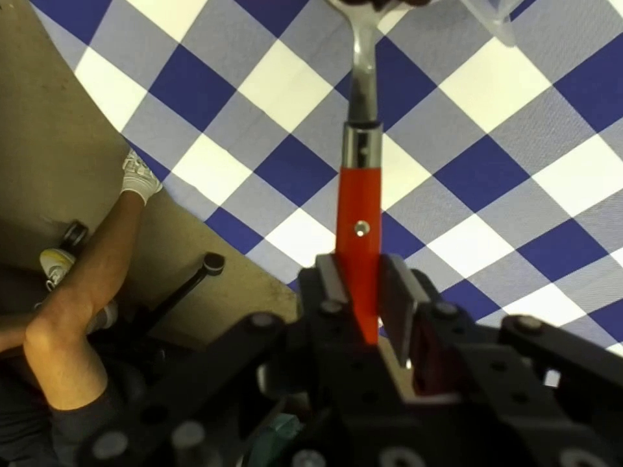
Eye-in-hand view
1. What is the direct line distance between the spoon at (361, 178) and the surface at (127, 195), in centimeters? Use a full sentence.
As the crow flies, the spoon at (361, 178) to the surface at (127, 195) is 115.6 centimetres.
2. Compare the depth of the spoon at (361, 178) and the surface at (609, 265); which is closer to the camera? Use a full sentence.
In the comparison between the spoon at (361, 178) and the surface at (609, 265), the closer to the camera is the spoon at (361, 178).
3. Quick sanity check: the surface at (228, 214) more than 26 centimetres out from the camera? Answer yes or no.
Yes
